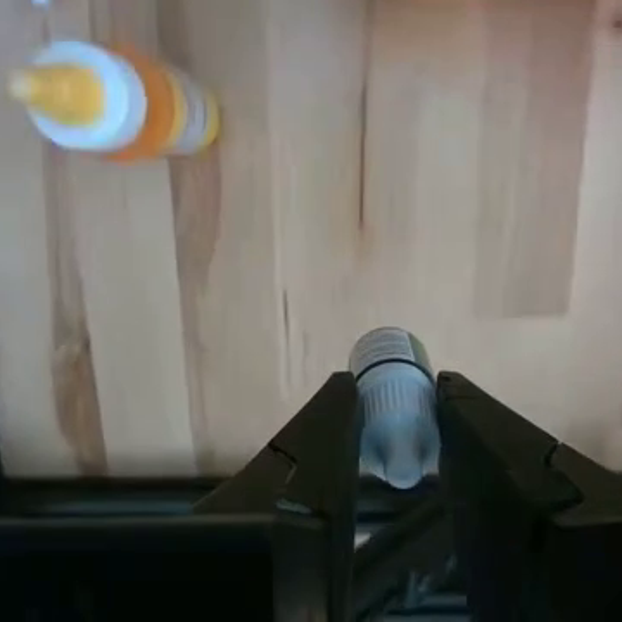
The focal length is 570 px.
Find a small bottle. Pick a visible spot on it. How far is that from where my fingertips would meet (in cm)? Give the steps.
Where the fingertips would meet: pixel (408, 405), depth ≈ 10.9 cm
Small bottle: pixel (116, 104), depth ≈ 14.3 cm
Forward = object depth - fingertip depth = 14.3 - 10.9 = 3.4 cm
Right of the fingertips ≈ -7.1 cm
Down from the fingertips ≈ -7.1 cm
Straight-line distance = √(forward² + right² + down²) = √(3.4² + (-7.1)² + (-7.1)²) = 10.6 cm
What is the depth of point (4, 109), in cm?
23.2
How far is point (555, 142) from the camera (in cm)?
23.7
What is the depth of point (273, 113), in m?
0.233
